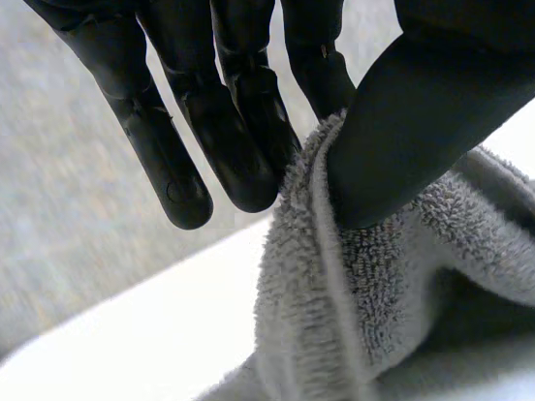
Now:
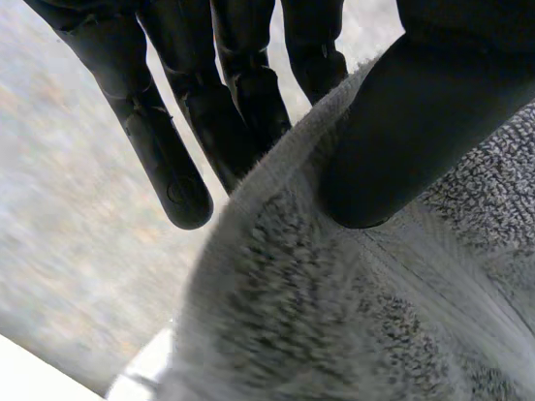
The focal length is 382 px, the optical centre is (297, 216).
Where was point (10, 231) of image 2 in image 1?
out of view
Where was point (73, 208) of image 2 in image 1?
[31, 157]
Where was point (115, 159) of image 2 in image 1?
[94, 121]
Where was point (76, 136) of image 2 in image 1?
[59, 85]
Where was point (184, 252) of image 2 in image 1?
[137, 237]
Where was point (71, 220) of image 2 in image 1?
[25, 168]
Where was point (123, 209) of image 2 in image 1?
[85, 175]
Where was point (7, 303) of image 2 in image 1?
out of view
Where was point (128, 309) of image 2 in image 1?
[56, 279]
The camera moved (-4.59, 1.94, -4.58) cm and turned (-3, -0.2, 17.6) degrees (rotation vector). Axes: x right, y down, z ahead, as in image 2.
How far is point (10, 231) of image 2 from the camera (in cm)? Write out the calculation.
Same point in image 1: out of view, so can't triangulate
Depth ≈ 57.3 cm
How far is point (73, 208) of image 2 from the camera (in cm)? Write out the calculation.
Same point in image 1: (31, 157)
Lens distortion: small
With the camera's turn undone = (31, 157) rotated by (3, 0.2, -17.6) degrees = (24, 220)
Shift in x = 24 − 73 = -49 px
Pixels from centre = 24 − 297 = -273 px
Depth = (focal length × move right − pixels from centre × move ahead) ÷ shift = (382 × (-4.59) − (-273) × (-4.58)) ÷ (-49) = (-1753.38 − 1250.34) ÷ (-49) = -3003.72 ÷ (-49) = 61.3 cm
